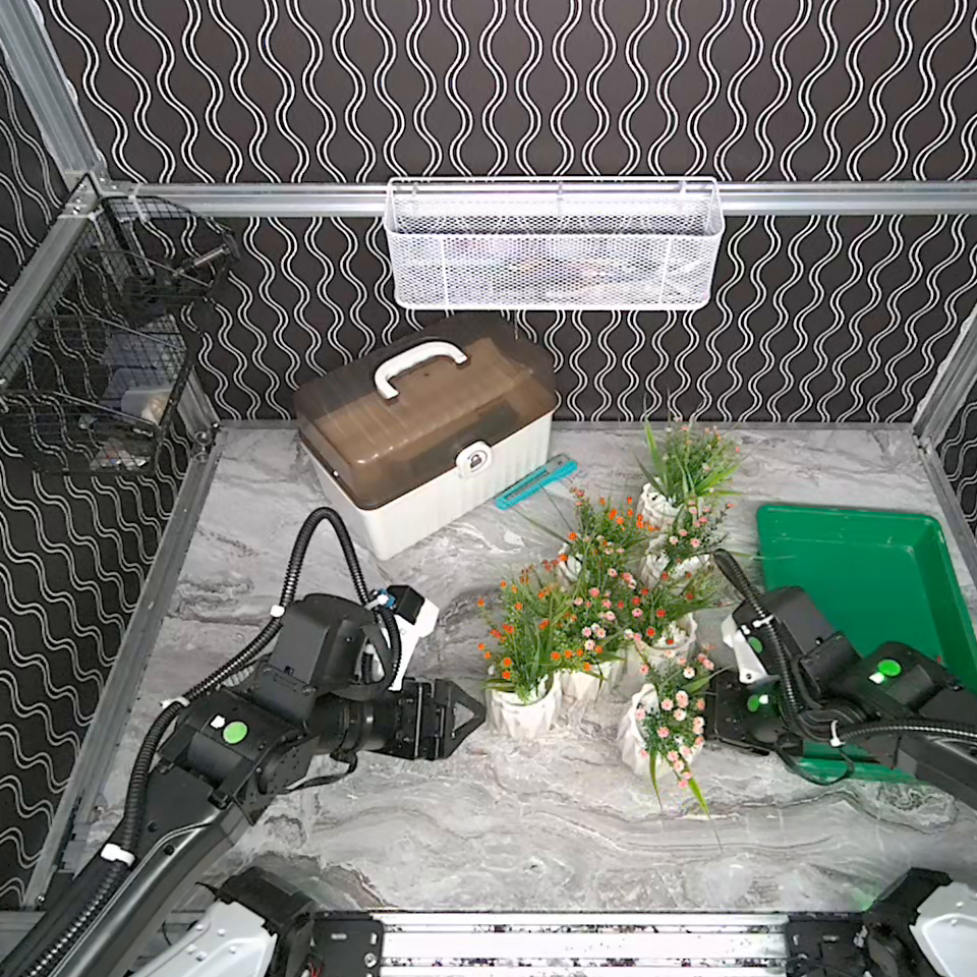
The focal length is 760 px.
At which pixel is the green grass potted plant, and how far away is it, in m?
(691, 460), 1.020 m
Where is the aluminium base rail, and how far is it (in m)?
(328, 960), 0.757 m
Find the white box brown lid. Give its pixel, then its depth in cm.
(400, 439), 92.2 cm
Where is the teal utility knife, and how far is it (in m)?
(558, 469), 1.156 m
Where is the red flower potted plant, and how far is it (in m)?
(609, 531), 0.915 m
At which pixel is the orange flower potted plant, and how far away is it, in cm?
(526, 650), 80.5 cm
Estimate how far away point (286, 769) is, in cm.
52.7
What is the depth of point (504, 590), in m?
0.866
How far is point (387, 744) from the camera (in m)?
0.649
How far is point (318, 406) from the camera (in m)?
0.963
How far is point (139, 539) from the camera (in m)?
1.083
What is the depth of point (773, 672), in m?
0.641
